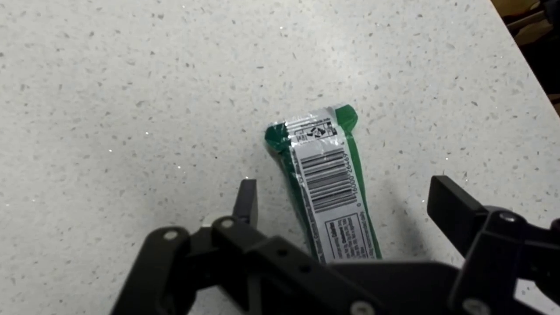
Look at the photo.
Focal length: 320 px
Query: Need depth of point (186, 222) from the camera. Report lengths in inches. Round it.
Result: 8
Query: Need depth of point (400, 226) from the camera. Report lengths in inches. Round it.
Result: 8
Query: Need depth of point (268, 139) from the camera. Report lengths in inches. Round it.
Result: 7
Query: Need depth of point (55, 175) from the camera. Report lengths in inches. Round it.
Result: 8
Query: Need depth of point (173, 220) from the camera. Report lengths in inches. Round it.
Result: 8
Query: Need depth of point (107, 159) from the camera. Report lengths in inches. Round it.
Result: 8
